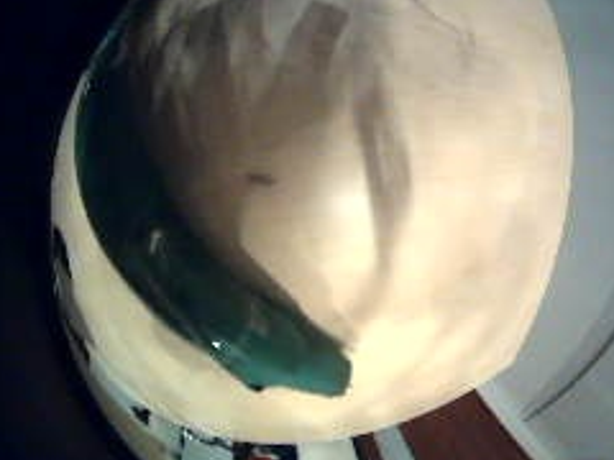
**Which one is more in the foreground, pixel <510, 323> or pixel <472, 364>?**
Pixel <510, 323>

**Where along the depth axis is pixel <556, 118>, counting from the camera?**
About 4.3 cm

**From the camera, how far is pixel <390, 223>?**
About 8.2 cm

**Depth of pixel <346, 198> from the viewer?**
About 8.0 cm

**how far away is pixel <236, 144> from the camera in this shot**
About 7.4 cm

**How far away from the viewer does pixel <277, 192> sit?**
About 8.1 cm

**Not the pixel distance, the real one: how far is pixel <510, 323> from pixel <390, 223>?**
About 19.8 cm

